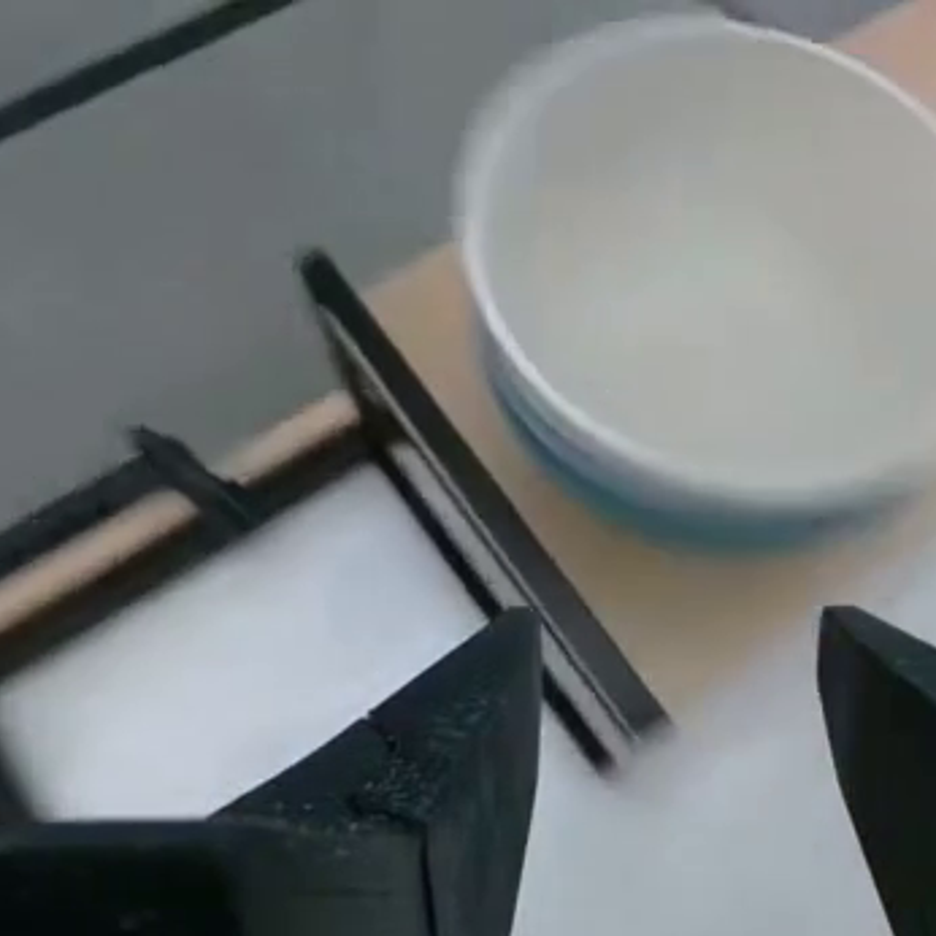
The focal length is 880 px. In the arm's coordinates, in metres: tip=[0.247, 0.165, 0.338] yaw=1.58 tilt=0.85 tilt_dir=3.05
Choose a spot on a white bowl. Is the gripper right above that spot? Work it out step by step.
White bowl: at (737, 258)
Going straight down, the gripper lands at: (547, 880)
Error right in the picture ≈ 0.041 m
Error up in the picture ≈ 0.155 m
Picture right, in the arm's axes = (cos(yaw), sin(yaw)) = (cos(1.58), sin(1.58)) = (-0.009, 1.000)
Picture up, in the arm's axes = (-sin(yaw), cos(yaw)) = (-1.000, -0.009)
Move = error right × picture right + error up × picture up = 0.041 × (-0.009, 1.000) + 0.155 × (-1.000, -0.009) = (-0.155, 0.040) m
New position = tip + move = (0.247, 0.165) + (-0.155, 0.040) = (0.092, 0.205) m
Distance to move = √((-0.155)² + 0.040²) = 0.160 m
Lined up (within 0.02 m)? 0.160 ≥ 0.02, so no
